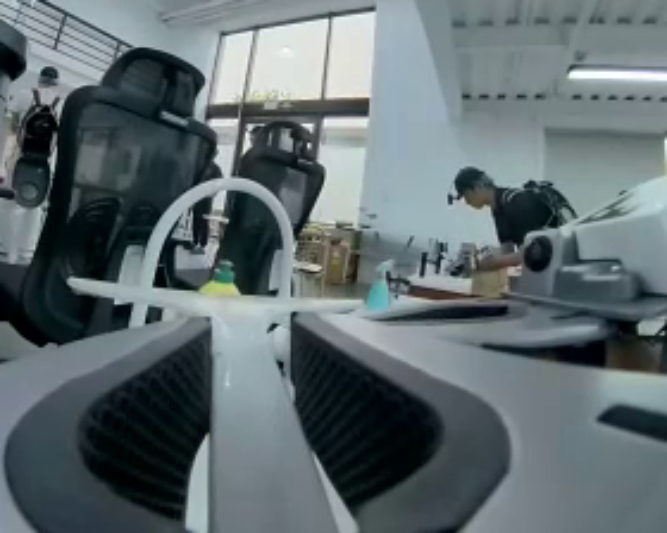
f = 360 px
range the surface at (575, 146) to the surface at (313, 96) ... 3.6 m
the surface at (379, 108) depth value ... 4.5 m
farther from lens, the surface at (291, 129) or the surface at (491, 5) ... The surface at (491, 5)
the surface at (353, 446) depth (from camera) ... 0.1 m
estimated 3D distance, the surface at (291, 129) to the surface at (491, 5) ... 2.3 m
